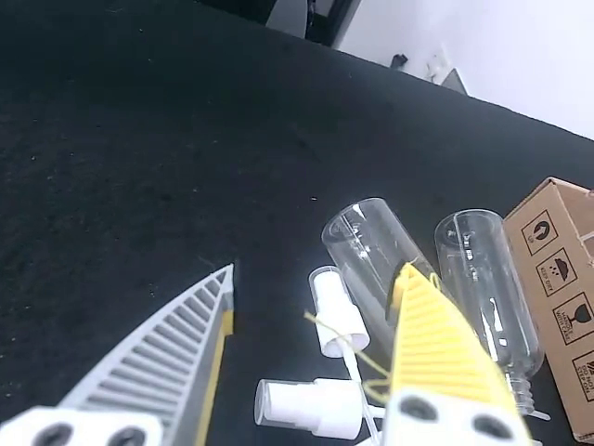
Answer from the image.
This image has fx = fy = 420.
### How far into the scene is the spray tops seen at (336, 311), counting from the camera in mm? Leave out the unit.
197

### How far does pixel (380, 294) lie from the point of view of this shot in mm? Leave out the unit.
203

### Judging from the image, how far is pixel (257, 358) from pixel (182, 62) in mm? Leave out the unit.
219

